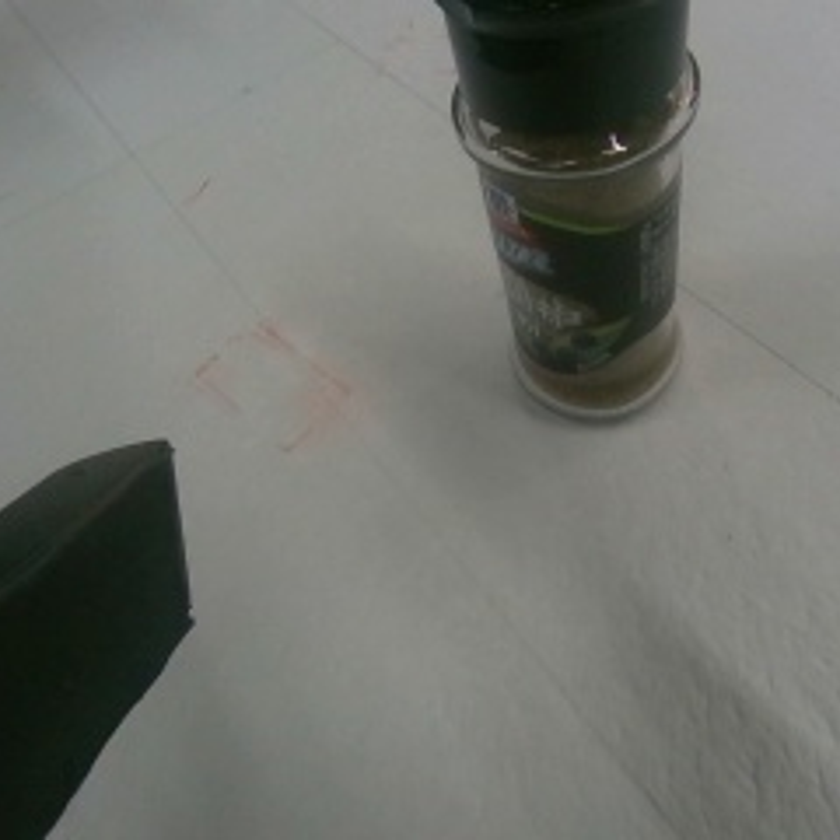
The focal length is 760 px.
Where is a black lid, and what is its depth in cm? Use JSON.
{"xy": [568, 61], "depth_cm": 10.7}
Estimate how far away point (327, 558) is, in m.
0.176
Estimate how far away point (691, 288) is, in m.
0.200
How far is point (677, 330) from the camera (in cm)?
17.8
